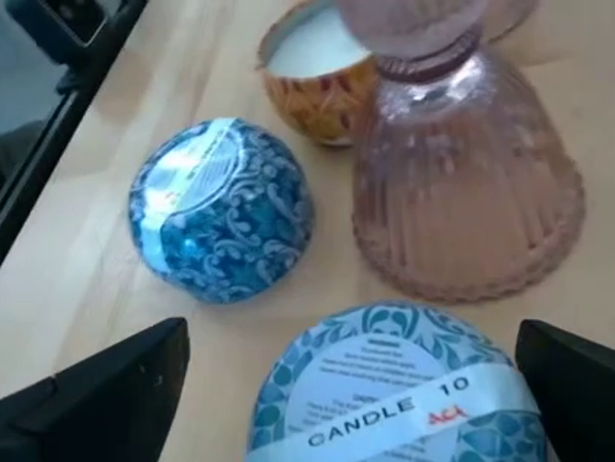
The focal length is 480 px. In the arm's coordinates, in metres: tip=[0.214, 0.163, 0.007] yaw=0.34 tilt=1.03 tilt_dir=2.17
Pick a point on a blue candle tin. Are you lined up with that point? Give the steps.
Blue candle tin: pixel (392, 417)
Going straight down, the gripper lands at: (361, 342)
Error right in the picture ≈ 0.010 m
Error up in the picture ≈ -0.024 m
Picture right, in the arm's axes = (cos(yaw), sin(yaw)) = (cos(0.34), sin(0.34)) = (0.943, 0.333)
Picture up, in the arm's axes = (-sin(yaw), cos(yaw)) = (-0.333, 0.943)
Move = error right × picture right + error up × picture up = 0.010 × (0.943, 0.333) + (-0.024) × (-0.333, 0.943) = (0.017, -0.019) m
Goal = tip + move = (0.214, 0.163) + (0.017, -0.019) = (0.231, 0.144) m
Distance to move = √(0.017² + (-0.019)²) = 0.025 m
Lined up (within 0.02 m)? 0.025 ≥ 0.02, so no
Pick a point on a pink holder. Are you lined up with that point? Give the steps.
Pink holder: pixel (467, 166)
Going straight down, the gripper lands at: (361, 342)
Error right in the picture ≈ 0.031 m
Error up in the picture ≈ 0.038 m
Picture right, in the arm's axes = (cos(yaw), sin(yaw)) = (cos(0.34), sin(0.34)) = (0.943, 0.333)
Picture up, in the arm's axes = (-sin(yaw), cos(yaw)) = (-0.333, 0.943)
Move = error right × picture right + error up × picture up = 0.031 × (0.943, 0.333) + 0.038 × (-0.333, 0.943) = (0.017, 0.046) m
Goal = tip + move = (0.214, 0.163) + (0.017, 0.046) = (0.231, 0.209) m
Distance to move = √(0.017² + 0.046²) = 0.049 m
Lined up (within 0.02 m)? 0.049 ≥ 0.02, so no
